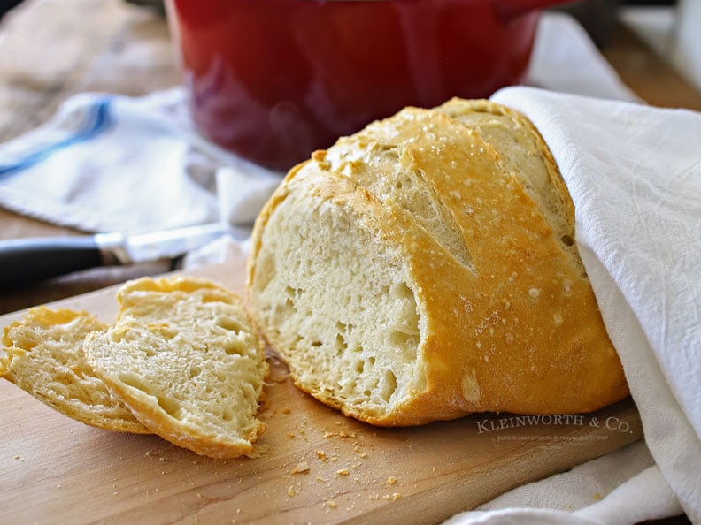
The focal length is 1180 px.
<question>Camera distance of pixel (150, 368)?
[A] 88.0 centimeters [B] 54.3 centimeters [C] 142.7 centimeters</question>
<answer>B</answer>
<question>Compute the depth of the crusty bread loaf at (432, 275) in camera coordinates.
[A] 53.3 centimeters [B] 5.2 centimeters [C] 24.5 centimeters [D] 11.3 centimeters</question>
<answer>A</answer>
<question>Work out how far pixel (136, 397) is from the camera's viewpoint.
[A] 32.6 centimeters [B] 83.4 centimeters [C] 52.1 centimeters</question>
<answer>C</answer>
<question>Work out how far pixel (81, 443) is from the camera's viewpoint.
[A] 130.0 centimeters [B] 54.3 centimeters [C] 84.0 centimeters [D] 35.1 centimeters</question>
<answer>B</answer>
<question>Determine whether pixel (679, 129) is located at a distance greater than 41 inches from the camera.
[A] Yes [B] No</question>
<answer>B</answer>
